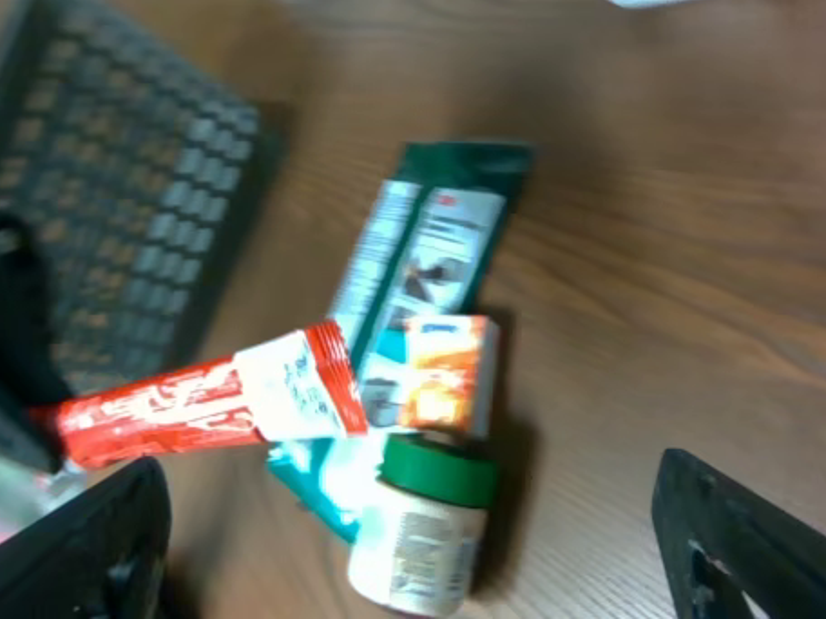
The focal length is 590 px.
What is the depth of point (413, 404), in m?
0.360
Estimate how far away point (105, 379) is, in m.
0.605
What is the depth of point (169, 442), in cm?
18.4
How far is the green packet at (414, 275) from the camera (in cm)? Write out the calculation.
Real size ≈ 30.1 cm
Edge pixels: (315, 511), (470, 142)
Size in the image = √((470 - 315)² + (511 - 142)²) = 400 px
Distance from the camera = focal length × real size / size in the image = 590 × 30.1 / 400 = 44.4 cm
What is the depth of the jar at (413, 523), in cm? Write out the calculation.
Real size ≈ 6.3 cm
Edge pixels: (365, 509), (478, 542)
Size in the image = √((478 - 365)² + (542 - 509)²) = 118 px
Distance from the camera = focal length × real size / size in the image = 590 × 6.3 / 118 = 31.5 cm
